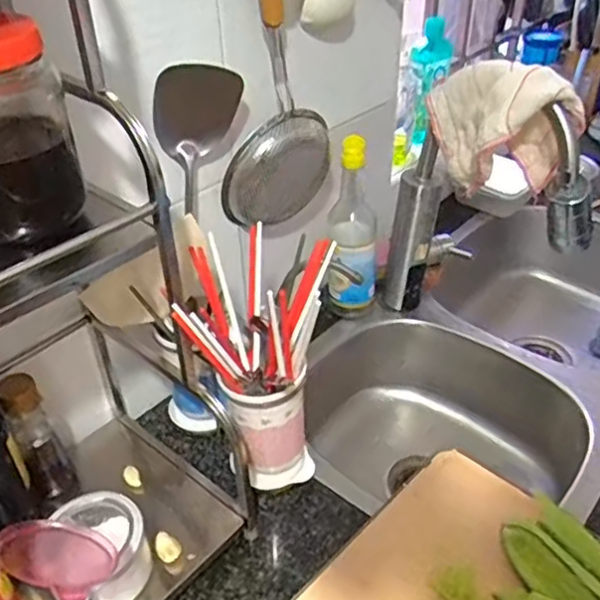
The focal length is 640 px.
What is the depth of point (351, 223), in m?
0.843
